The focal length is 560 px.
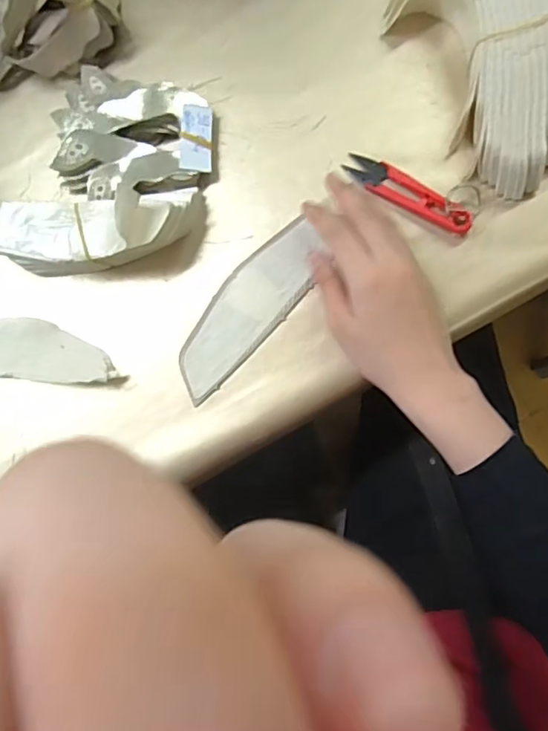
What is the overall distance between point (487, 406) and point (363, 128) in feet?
0.752

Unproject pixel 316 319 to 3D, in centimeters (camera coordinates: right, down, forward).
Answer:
(3.2, -3.5, 41.8)

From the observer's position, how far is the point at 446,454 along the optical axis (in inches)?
14.83

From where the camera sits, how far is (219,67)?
44.4 cm

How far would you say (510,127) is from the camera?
376mm

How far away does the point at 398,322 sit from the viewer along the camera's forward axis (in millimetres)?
368

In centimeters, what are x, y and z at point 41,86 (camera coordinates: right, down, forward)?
(-19.1, -22.9, 46.1)

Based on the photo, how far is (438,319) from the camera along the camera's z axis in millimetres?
389

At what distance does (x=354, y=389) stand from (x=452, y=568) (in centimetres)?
18.0

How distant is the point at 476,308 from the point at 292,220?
5.95 inches

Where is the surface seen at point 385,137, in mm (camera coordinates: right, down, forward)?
(85, -174, 428)

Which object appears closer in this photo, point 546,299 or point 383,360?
point 383,360

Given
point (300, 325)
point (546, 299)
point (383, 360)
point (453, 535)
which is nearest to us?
point (383, 360)

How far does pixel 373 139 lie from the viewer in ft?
1.406

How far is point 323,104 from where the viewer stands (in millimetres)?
434

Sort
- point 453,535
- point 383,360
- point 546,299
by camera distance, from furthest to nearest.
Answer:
point 546,299
point 453,535
point 383,360

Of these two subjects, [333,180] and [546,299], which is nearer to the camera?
[333,180]

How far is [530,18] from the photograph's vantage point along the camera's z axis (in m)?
0.372

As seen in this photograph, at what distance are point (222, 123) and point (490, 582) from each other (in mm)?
413

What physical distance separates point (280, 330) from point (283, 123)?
0.162 metres

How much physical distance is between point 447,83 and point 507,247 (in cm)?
13.2

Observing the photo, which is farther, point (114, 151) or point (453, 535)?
point (453, 535)

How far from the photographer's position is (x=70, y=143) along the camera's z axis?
0.423 meters
